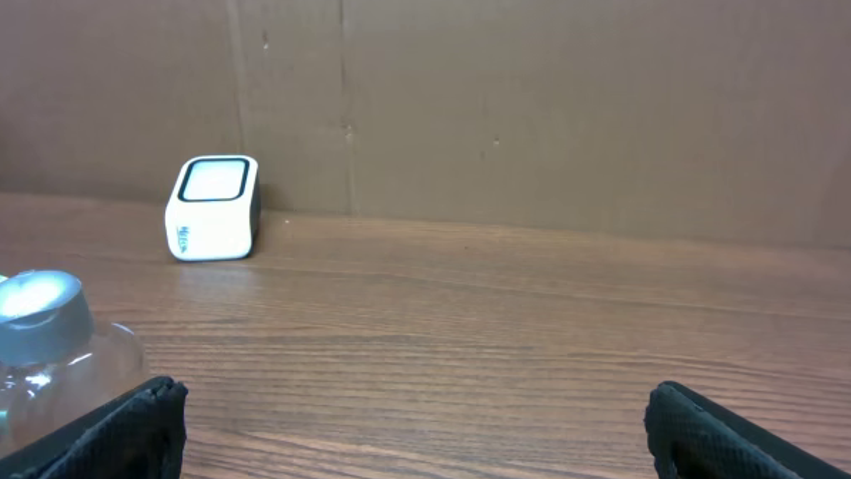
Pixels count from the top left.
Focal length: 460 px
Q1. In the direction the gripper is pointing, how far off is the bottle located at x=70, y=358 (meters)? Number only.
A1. 0.069

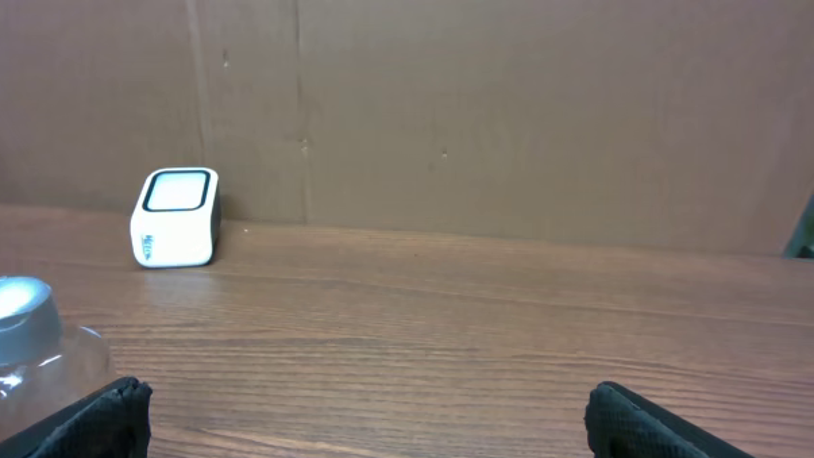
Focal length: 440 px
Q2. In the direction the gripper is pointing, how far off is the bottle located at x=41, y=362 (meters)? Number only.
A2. 0.069

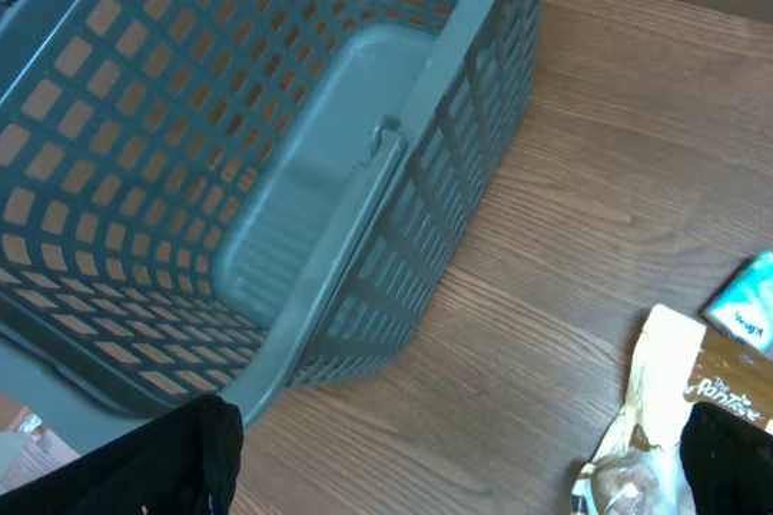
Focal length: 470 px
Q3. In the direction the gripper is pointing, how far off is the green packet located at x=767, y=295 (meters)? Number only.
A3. 0.256

